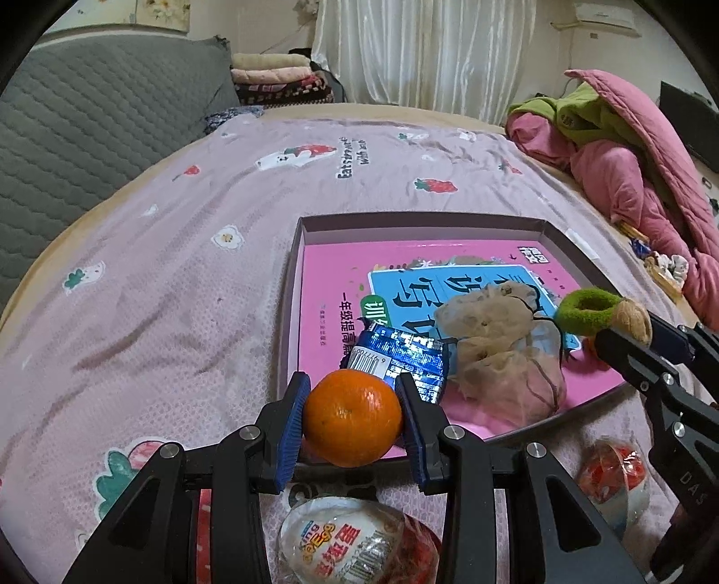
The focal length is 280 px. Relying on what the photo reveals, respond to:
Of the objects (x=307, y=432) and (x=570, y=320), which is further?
(x=570, y=320)

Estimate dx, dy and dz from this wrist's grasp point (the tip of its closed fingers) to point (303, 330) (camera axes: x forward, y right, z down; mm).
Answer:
(62, -36, -19)

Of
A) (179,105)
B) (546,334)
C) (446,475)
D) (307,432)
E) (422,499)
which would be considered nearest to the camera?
(446,475)

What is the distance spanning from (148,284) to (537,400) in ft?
1.069

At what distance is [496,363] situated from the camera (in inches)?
5.27

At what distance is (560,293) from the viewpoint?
0.223 m

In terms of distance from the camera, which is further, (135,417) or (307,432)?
(135,417)

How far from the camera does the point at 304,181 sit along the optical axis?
1.246ft

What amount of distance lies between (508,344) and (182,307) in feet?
0.792

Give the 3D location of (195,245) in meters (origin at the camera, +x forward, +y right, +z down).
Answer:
(0.253, -0.169, -0.066)

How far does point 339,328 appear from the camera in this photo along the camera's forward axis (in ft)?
0.644

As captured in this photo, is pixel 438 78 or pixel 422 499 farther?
pixel 438 78

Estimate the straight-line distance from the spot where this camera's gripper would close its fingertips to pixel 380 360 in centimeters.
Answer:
2.1

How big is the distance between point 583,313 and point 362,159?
0.435 meters

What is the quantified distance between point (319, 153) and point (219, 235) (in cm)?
32.0

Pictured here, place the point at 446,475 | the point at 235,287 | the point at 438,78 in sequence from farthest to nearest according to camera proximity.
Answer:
the point at 438,78
the point at 235,287
the point at 446,475

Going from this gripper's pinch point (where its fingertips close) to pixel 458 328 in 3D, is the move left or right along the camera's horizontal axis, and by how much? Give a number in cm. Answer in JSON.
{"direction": "right", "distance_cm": 5.8}

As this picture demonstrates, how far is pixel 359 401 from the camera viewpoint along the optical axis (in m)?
0.093

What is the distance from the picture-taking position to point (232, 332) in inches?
7.65

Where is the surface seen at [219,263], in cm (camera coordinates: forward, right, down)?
(23.8, -12.8, -4.2)

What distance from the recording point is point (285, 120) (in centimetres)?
74.7

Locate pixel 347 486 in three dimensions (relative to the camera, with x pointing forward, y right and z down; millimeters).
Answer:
(121, -4, 91)

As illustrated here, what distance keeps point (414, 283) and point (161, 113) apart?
103.6cm

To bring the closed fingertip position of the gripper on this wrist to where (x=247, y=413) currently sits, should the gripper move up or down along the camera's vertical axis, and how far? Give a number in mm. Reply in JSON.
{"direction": "down", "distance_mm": 29}

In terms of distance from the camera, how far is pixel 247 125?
68.9cm

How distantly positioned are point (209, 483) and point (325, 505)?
0.179 feet

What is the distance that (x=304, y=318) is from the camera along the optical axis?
202mm
